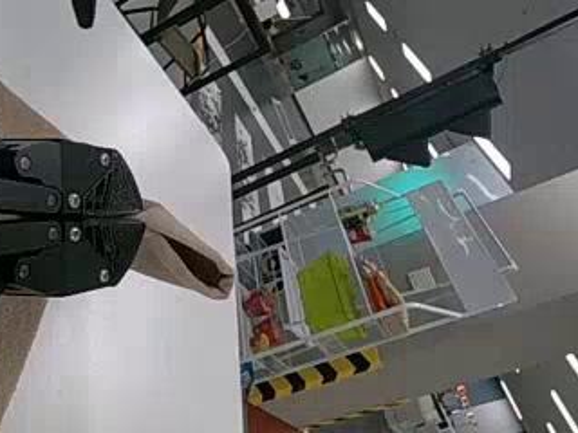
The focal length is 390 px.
[request] So how far away from us is pixel 233,96 in this picture? Round it.
[reply] It's about 17 feet away.
[request] Depth ordering question: pixel 335,341 in front of pixel 439,341 relative to the camera?
[reply] Yep.
[request] Which is at a greater distance from the camera, pixel 51,399 or pixel 353,370?
[reply] The farther one is pixel 353,370.
[request] Compare pixel 326,314 with pixel 385,128: which one is closer to the camera?
[reply] Pixel 326,314 is nearer the lens.
[request] Find the distance between pixel 233,96 and pixel 385,128. Round it.
[reply] Somewhere around 11 feet.
